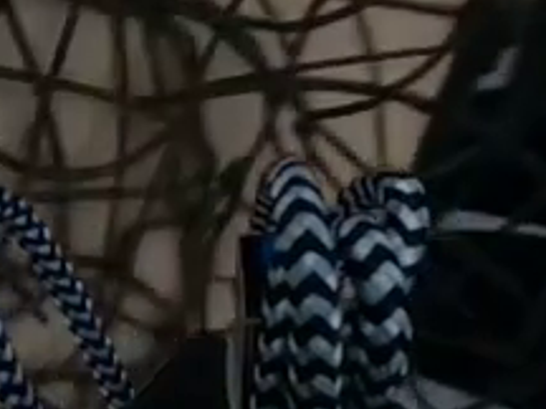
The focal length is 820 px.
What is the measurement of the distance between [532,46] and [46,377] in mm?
222

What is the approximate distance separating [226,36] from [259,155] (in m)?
0.04

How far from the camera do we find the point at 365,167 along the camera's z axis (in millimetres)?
314

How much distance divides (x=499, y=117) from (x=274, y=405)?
0.973ft

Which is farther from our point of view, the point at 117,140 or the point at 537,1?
the point at 537,1

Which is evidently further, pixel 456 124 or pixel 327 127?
pixel 456 124

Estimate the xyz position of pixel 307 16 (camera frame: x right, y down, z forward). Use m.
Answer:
(0.011, -0.065, 0.289)

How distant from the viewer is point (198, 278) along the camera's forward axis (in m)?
0.27

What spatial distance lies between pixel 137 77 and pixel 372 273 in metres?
0.19

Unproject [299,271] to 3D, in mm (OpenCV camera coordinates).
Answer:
(2, 6, 71)

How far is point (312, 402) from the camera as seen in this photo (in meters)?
0.07

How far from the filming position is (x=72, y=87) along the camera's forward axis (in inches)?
9.30

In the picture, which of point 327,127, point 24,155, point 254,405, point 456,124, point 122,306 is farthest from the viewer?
point 456,124

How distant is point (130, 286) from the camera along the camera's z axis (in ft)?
0.84

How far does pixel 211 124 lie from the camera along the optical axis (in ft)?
0.88

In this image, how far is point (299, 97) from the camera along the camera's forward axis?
291 mm

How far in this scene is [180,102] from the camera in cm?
26.0
